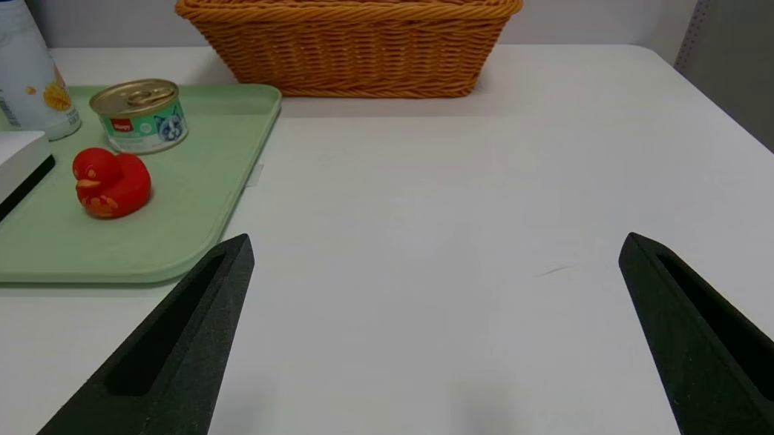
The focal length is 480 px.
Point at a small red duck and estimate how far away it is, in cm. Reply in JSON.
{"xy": [113, 182], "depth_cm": 29.9}
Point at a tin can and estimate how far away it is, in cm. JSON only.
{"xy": [137, 106], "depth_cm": 35.8}
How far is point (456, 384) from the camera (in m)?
0.22
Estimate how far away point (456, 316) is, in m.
0.25
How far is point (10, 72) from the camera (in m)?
0.35
